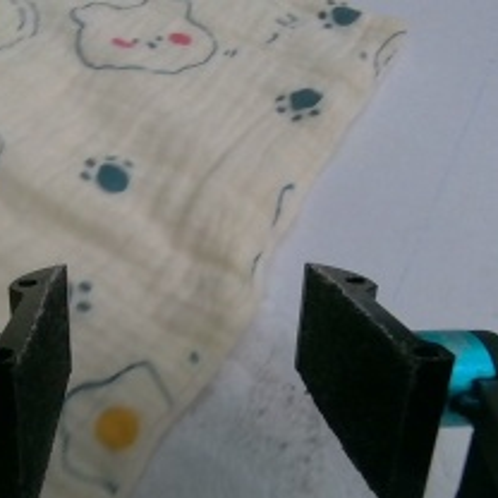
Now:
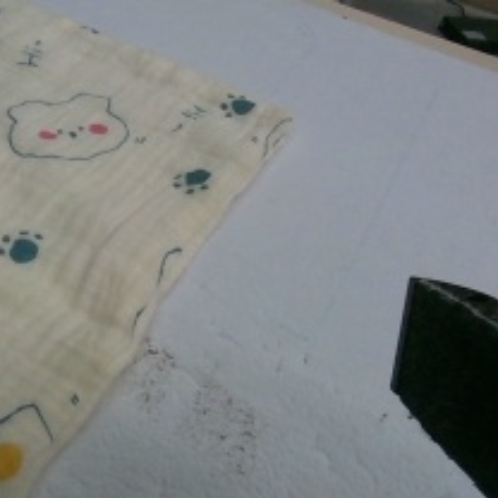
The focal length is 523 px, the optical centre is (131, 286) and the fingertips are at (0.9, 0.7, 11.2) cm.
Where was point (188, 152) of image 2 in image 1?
[288, 69]
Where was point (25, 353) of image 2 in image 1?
[130, 303]
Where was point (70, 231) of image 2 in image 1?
[165, 157]
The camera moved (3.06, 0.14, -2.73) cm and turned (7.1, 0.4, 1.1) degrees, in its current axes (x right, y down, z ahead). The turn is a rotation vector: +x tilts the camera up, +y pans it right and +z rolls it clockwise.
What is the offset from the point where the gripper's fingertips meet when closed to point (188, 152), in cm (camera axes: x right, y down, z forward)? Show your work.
In image 1: (288, 69)
Lens distortion: small
Without the rotation = (288, 69) rotated by (-7.1, -0.4, -1.1) degrees = (274, 139)
Shift in x = 274 - 188 = 86 px
Pixels from centre = 274 - 131 = 143 px
Depth = (focal length · move right - pixels from centre · move ahead) / shift = (523 · 3.06 - 143 · (-2.73)) / 86 = (1600.38 - (-390.39)) / 86 = 1990.77 / 86 = 23.1 cm
Right of the camera = (x - centre x) · depth / focal length = (188 - 131) · 23.1 / 523 = 2.5 cm
Down from the camera = (y - centre y) · depth / focal length = (152 - 286) · 23.1 / 523 = -5.9 cm
Offset = (right, down, depth) - fingertips = (2.5, -5.9, 23.1) - (0.9, 0.7, 11.2) = (1.6, -6.6, 11.9) cm
Is that point where the fingertips would close? no
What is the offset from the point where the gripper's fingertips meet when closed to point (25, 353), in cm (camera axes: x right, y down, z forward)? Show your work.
In image 1: (130, 303)
Lens distortion: small
Without the rotation = (130, 303) rotated by (-7.1, -0.4, -1.1) degrees = (127, 369)
Shift in x = 127 - 25 = 102 px
Pixels from centre = 127 - 131 = -4 px
Depth = (focal length · move right - pixels from centre · move ahead) / shift = (523 · 3.06 - (-4) · (-2.73)) / 102 = (1600.38 - 10.92) / 102 = 1589.46 / 102 = 15.6 cm
Right of the camera = (x - centre x) · depth / focal length = (25 - 131) · 15.6 / 523 = -3.2 cm
Down from the camera = (y - centre y) · depth / focal length = (353 - 286) · 15.6 / 523 = 2.0 cm
Offset = (right, down, depth) - fingertips = (-3.2, 2.0, 15.6) - (0.9, 0.7, 11.2) = (-4.1, 1.3, 4.4) cm
Is that point where the fingertips would close? no
